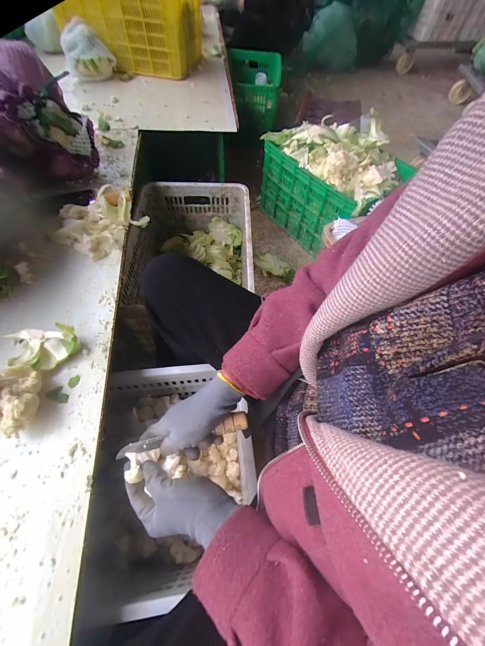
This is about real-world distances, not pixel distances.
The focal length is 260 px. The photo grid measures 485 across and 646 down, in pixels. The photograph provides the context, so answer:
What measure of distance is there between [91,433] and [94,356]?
0.134m

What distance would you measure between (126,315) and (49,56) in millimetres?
1499

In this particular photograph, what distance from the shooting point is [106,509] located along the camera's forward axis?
565mm

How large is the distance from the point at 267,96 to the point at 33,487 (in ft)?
5.941

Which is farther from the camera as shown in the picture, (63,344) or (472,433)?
(63,344)

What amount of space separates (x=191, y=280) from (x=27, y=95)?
62.9 centimetres

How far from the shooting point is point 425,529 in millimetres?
88

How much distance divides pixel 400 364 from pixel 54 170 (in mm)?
871

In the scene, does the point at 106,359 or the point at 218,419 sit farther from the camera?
the point at 106,359

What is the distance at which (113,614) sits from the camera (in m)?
0.350

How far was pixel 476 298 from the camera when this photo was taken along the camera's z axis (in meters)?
0.123

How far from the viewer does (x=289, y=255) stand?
3.777 ft

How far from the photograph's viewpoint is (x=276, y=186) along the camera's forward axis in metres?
1.149

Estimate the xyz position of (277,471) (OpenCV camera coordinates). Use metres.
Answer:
(0.037, 0.158, 0.280)

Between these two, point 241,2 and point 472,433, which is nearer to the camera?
point 472,433

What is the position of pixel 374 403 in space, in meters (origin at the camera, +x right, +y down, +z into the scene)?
(0.081, 0.050, 0.162)

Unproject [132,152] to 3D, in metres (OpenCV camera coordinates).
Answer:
(-0.355, -0.547, 0.858)

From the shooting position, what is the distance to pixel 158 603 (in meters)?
0.359

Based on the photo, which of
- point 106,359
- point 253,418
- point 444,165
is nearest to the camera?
point 444,165

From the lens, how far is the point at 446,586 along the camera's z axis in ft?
0.259

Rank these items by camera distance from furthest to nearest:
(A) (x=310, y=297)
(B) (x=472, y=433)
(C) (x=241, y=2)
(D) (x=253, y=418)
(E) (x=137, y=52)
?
(C) (x=241, y=2) > (E) (x=137, y=52) > (D) (x=253, y=418) > (A) (x=310, y=297) > (B) (x=472, y=433)

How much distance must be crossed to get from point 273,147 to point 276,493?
46.62 inches

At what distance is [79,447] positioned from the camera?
0.395 metres
